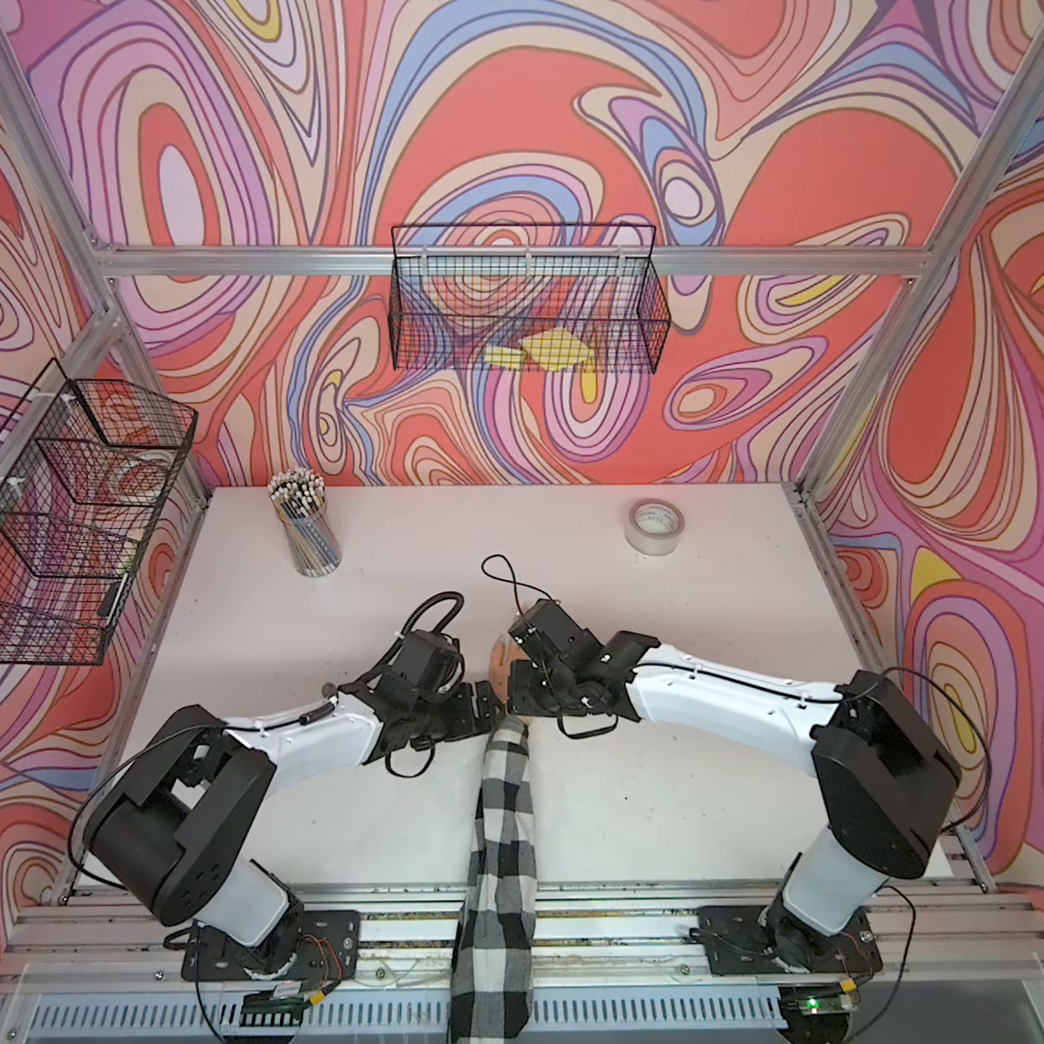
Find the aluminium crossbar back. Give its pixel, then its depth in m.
(108, 260), 0.895 m
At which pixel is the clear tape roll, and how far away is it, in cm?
(654, 526), 116.2 cm
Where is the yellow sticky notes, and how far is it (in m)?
(558, 350), 0.931 m
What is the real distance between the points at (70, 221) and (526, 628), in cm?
80.6
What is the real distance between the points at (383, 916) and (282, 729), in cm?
39.3
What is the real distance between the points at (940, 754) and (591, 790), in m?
0.468
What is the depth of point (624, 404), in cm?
114.2
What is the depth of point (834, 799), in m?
0.467
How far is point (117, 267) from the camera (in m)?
0.892
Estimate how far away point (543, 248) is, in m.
0.907
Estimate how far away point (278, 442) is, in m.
1.184
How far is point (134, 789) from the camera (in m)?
0.464
